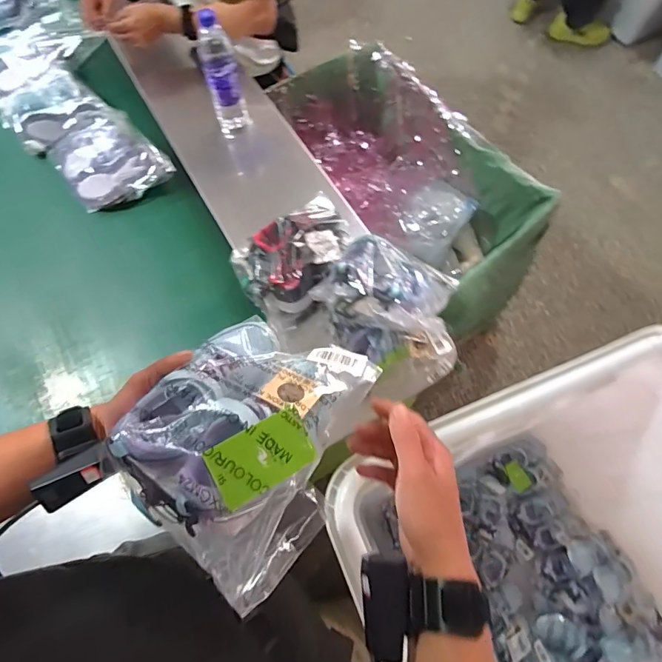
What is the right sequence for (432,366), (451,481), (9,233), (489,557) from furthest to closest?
(489,557) → (9,233) → (432,366) → (451,481)

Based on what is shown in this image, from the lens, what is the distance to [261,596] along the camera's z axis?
1.048 feet

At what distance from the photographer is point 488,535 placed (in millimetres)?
1187

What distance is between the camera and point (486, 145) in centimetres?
109.6

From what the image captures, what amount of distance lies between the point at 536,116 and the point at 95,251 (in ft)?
6.565

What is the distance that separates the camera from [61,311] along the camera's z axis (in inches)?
41.74

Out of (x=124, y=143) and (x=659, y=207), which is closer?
(x=124, y=143)

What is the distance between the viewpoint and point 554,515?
4.099 ft

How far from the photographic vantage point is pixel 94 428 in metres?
0.425

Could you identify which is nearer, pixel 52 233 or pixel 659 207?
pixel 52 233

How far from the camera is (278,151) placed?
43.14 inches

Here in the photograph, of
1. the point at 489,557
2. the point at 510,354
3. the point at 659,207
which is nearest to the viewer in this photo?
the point at 489,557

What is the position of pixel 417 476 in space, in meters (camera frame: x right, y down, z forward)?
(0.071, 0.120, 0.360)

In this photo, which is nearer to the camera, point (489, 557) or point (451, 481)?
point (451, 481)

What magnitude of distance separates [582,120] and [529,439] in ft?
5.365

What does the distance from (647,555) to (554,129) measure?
178.1 centimetres

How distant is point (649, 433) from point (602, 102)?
1.856 metres

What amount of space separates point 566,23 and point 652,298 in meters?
1.521

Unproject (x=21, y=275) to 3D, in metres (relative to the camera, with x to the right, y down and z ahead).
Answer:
(-0.746, -0.133, 1.053)

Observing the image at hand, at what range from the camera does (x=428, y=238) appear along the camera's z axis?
1.170 meters

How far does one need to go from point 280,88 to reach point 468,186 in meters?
0.574

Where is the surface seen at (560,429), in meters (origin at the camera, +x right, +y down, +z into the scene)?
(0.658, 0.284, 1.253)

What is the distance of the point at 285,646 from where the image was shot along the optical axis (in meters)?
0.394
